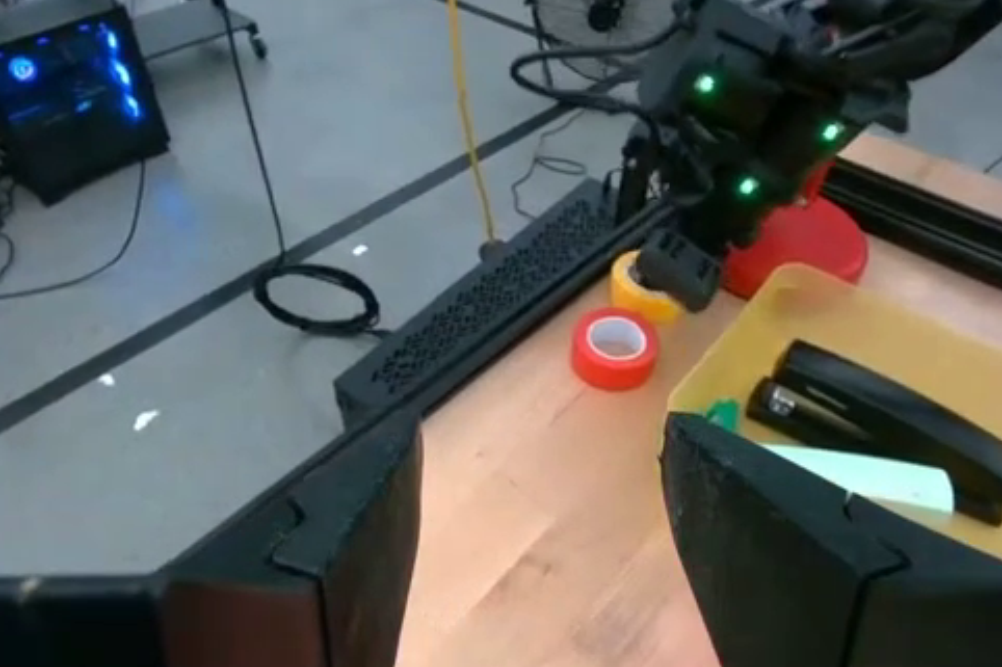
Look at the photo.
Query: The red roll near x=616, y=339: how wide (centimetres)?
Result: 6.0 centimetres
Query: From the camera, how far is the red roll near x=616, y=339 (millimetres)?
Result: 490 millimetres
